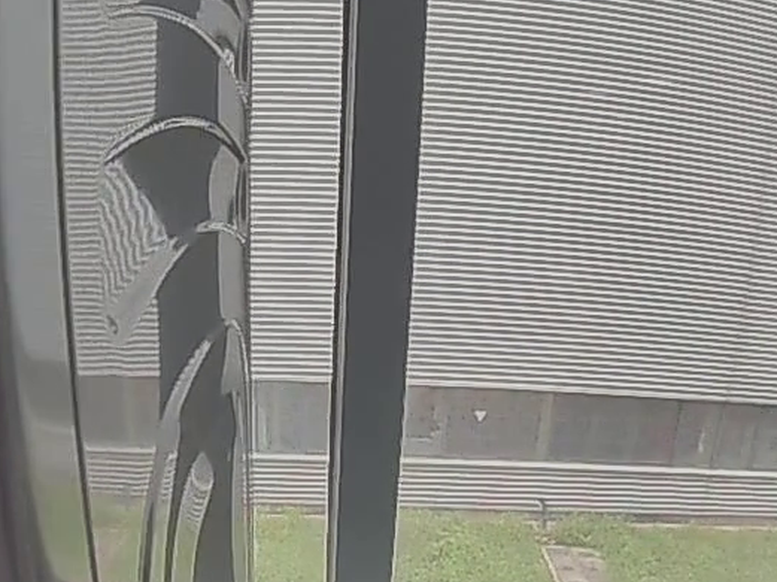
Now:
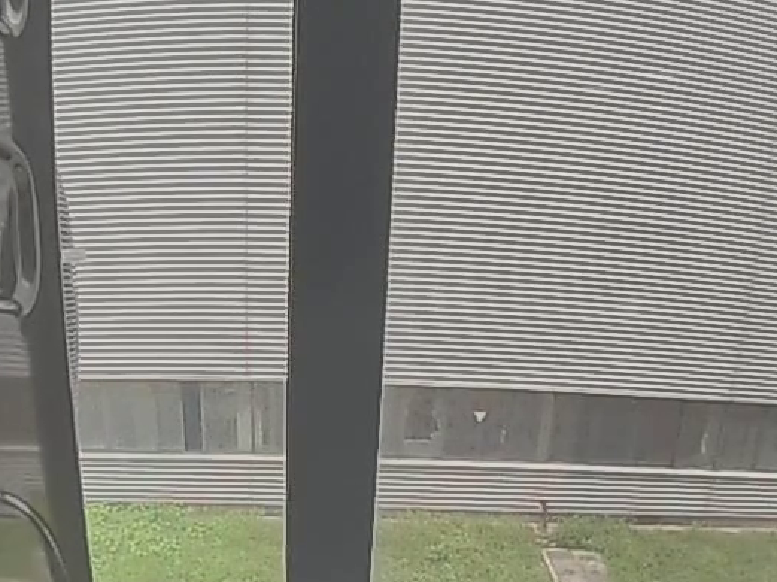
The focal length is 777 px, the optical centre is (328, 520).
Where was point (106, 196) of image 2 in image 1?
hidden
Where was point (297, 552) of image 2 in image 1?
[347, 452]
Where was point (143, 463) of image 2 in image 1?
hidden
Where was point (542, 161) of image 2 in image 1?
[526, 169]
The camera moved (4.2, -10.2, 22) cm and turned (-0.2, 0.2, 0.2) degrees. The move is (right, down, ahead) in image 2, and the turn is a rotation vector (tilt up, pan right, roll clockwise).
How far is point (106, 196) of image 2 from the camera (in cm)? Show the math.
Same point in image 1: hidden, so can't triangulate
Depth ≈ 60.7 cm
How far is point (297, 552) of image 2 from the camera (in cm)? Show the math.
Same point in image 1: (347, 452)
Lens distortion: small
Without the rotation = (347, 452) rotated by (0.2, -0.2, -0.2) degrees = (344, 449)
Shift in y = 449 - 552 = -103 px
Pixels from centre = 449 - 520 = -71 px
Depth = (focal length × move down - pixels from centre × move ahead) / shift = (777 × (-10.2) - (-71) × 22) / (-103) = (-7925.4 - (-1562)) / (-103) = -6363.4 / (-103) = 61.8 cm
